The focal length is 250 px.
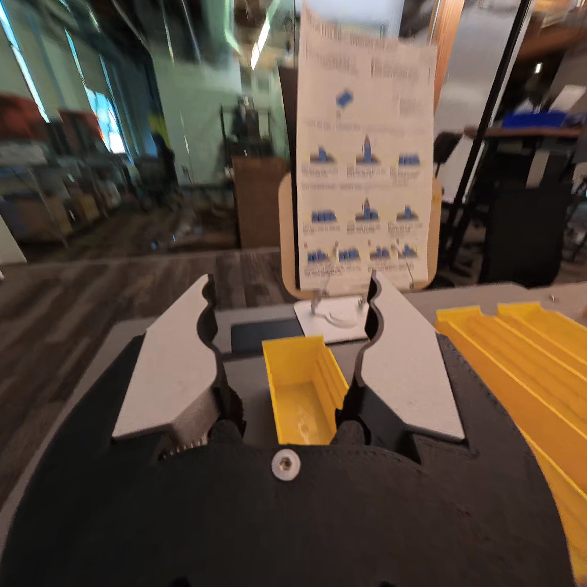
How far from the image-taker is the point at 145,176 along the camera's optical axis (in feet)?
14.179

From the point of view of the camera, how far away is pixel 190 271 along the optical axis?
2.449m

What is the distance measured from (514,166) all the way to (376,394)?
352.7 centimetres

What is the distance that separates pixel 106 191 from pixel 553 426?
5.255 m

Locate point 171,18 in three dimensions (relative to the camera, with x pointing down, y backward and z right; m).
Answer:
(-5.117, -4.587, -2.264)

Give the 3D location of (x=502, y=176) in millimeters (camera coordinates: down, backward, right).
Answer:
(-1198, -2524, 2141)

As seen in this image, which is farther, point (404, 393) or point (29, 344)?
point (29, 344)

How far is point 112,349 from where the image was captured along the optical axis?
1.696 ft

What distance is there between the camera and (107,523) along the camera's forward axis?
0.141ft

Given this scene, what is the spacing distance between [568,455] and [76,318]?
7.856 feet

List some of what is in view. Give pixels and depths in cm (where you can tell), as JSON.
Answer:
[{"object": "counter", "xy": [248, 374], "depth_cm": 47.4}, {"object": "white stand", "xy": [334, 320], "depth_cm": 61.3}, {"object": "wooden board", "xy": [286, 238], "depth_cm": 45.2}, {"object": "dark mat", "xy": [263, 336]}, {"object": "narrow yellow bin", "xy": [301, 390], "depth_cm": 44.4}]

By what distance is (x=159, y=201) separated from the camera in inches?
178.85

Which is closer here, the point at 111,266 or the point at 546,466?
the point at 546,466

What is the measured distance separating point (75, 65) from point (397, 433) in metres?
7.340

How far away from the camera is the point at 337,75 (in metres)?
0.419

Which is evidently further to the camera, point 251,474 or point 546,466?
point 546,466

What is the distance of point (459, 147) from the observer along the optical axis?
161.87 inches

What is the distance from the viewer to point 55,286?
7.009 ft
